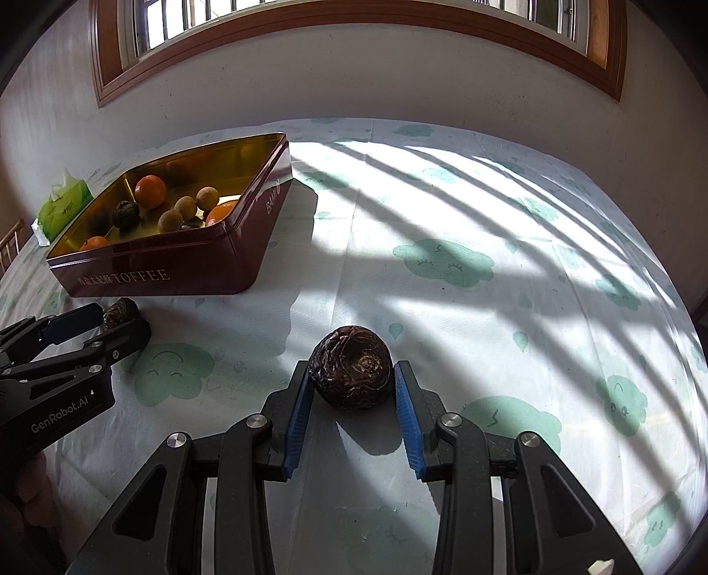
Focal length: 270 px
The point at (433, 186) to the point at (464, 330), how far?
(A) 4.3 centimeters (B) 8.6 centimeters (C) 17.2 centimeters
C

distance the point at (275, 522) and the point at (511, 465)
(A) 19.7 centimeters (B) 4.4 centimeters (C) 9.3 centimeters
C

Of the point at (376, 359) and the point at (464, 330), is the latter farther from the camera?
(A) Yes (B) No
A

Please estimate how far the point at (376, 359) lies from the point at (239, 194).
(A) 11.6 centimeters (B) 22.7 centimeters (C) 86.3 centimeters (D) 44.2 centimeters
B

Find the difference in distance from the camera, the point at (433, 186) versus the point at (275, 522).
(A) 16.8 centimeters (B) 62.0 centimeters (C) 32.3 centimeters
A

What's the camera depth reading for the point at (278, 424)?
(A) 3.8 centimeters (B) 7.6 centimeters (C) 15.1 centimeters (D) 30.0 centimeters
B

I'm trying to figure out if the point at (239, 194) or the point at (511, 465) is closer to the camera. Which?
(A) the point at (239, 194) (B) the point at (511, 465)
B

